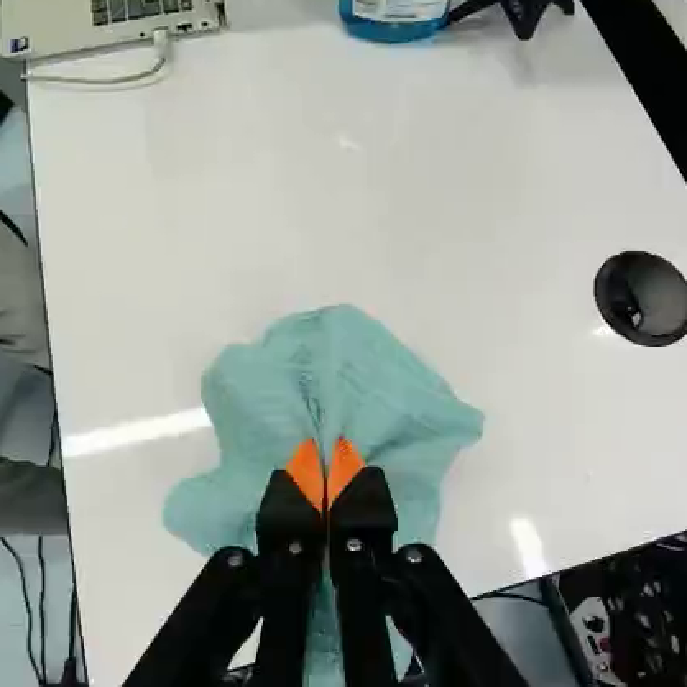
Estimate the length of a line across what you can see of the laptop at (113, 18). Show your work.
True size ≈ 22.2 cm
Edges: (0, 18), (222, 18)
Apparent size = 222 - 0 = 222 px
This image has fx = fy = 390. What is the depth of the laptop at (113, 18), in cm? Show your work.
Distance from the camera = focal length * true size / apparent size = 390 * 22.2 / 222 = 39.0 cm
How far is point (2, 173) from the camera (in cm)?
123.5
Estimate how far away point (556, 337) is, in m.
0.33
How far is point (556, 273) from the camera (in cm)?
34.2
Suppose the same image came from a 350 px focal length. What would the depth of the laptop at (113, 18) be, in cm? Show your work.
Distance from the camera = focal length * true size / apparent size = 350 * 22.2 / 222 = 35.0 cm
